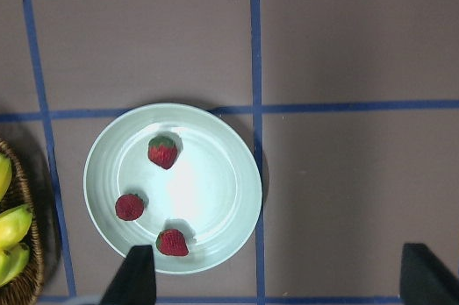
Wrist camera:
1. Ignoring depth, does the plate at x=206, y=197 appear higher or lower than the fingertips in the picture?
higher
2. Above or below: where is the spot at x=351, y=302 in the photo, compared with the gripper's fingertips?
below
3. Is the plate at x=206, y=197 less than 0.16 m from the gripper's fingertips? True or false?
false
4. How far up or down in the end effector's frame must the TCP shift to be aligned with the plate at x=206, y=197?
0.070 m down
